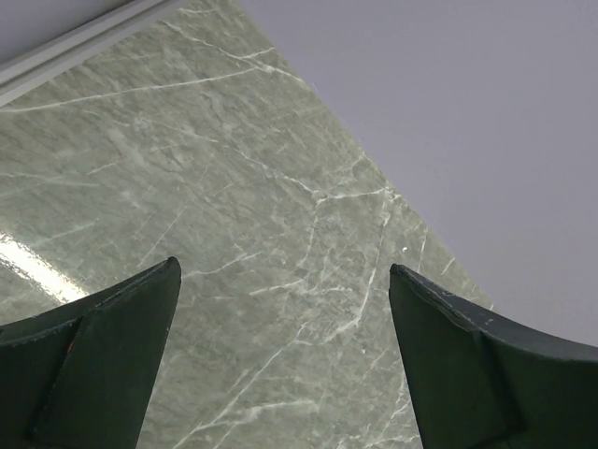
- Along the viewing direction, how far away is the surface at (586, 148) (millimeters)? Digits only.
= 474
- What's the depth to the surface at (101, 222) (millimeters)? Digits only.
= 363
- Farther one, the surface at (487, 374) or the surface at (444, 238)?
= surface at (444, 238)
- Camera-to-surface at (242, 180) range (millimeters)? Digits only.
= 475
- Based on this photo, what's the distance between the surface at (586, 148) and the surface at (101, 222) (millimeters)? Digits only.
= 593
- Camera distance of the surface at (224, 52) (millimeters)? Digits only.
= 512
